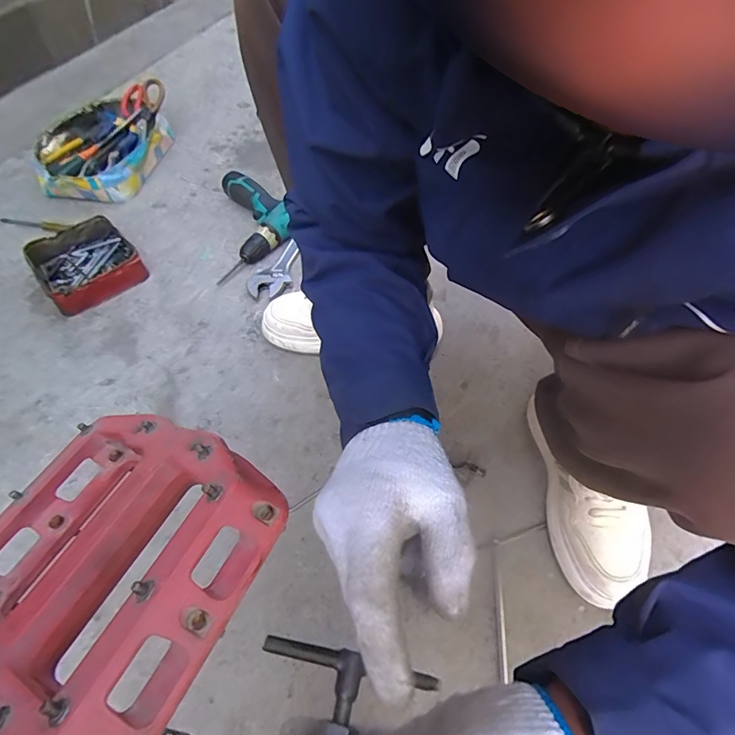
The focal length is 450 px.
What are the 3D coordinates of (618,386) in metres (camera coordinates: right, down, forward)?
(0.131, 0.010, 0.233)

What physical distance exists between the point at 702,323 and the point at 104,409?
0.710 meters

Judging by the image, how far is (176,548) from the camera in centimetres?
13.4

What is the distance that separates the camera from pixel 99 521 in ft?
0.497

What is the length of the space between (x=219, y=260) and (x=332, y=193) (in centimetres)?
55.7

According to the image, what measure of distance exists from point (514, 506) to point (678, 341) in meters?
0.428

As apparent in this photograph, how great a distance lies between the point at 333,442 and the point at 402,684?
1.409 ft

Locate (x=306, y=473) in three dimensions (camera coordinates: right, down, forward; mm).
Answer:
(-83, 144, 605)

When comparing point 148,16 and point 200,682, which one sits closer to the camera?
point 200,682

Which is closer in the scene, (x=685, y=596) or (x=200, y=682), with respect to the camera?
(x=685, y=596)

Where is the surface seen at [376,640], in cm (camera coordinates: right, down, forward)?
(0.4, 13.0, 21.3)

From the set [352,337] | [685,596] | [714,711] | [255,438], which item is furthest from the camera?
[255,438]

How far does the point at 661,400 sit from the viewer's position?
0.205m

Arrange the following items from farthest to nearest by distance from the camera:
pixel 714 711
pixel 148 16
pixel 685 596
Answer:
pixel 148 16
pixel 685 596
pixel 714 711

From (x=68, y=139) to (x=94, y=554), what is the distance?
106.8cm

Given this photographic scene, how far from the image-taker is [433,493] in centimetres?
27.0

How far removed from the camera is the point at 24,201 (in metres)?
0.895

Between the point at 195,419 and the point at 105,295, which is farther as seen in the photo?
the point at 105,295

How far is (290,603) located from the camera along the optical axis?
0.518 m

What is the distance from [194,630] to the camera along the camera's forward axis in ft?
0.407

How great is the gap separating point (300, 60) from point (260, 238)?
543 mm

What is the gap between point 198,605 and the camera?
4.97 inches

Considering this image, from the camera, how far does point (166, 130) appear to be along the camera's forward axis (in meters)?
0.966
